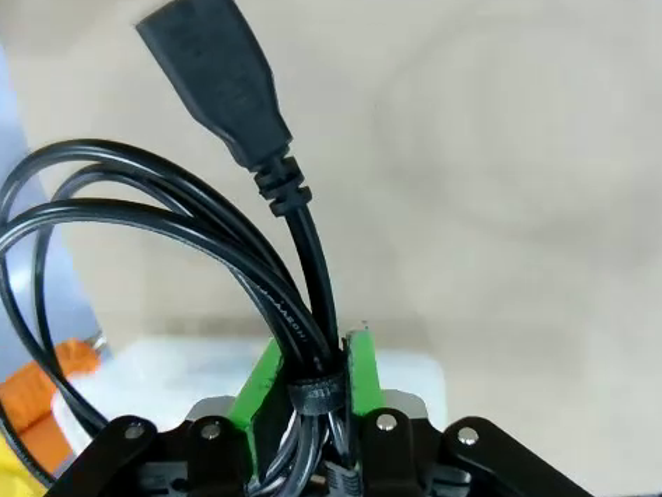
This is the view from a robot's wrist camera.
Find the distance between the surface at (x=363, y=277) and the camera. Measure in meters. 0.366 m
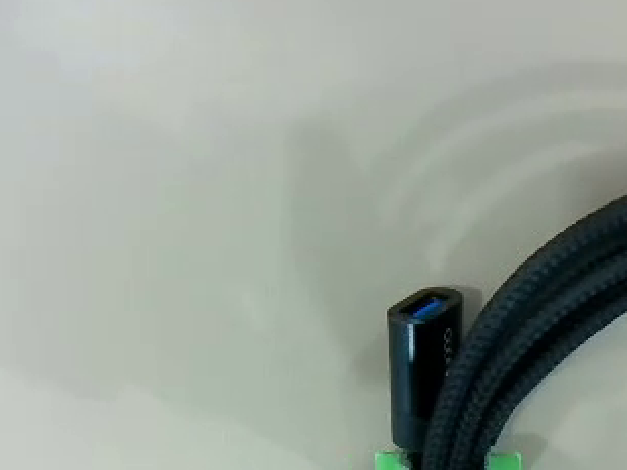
Find the distance between the surface at (x=302, y=249) and the camera. Measure in meters. 0.155 m
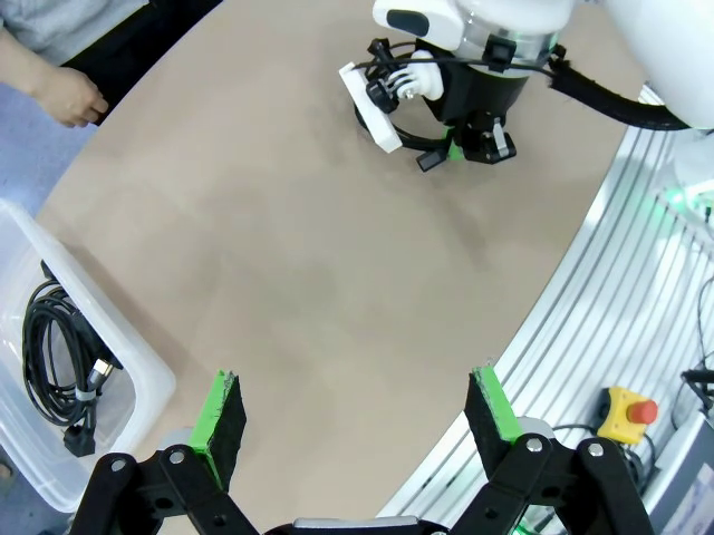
Find the distance between the table near (x=336, y=279) and the camera. Measure in meters. 0.434 m
